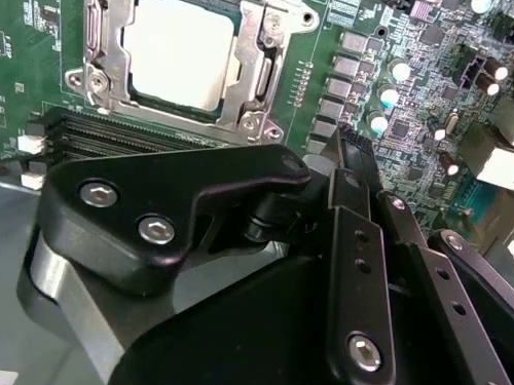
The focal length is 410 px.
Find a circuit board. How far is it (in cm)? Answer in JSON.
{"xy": [21, 9], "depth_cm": 16.9}
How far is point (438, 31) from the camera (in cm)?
17.3
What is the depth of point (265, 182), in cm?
10.4
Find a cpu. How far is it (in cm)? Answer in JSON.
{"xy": [181, 48], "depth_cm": 16.9}
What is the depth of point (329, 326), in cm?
6.8
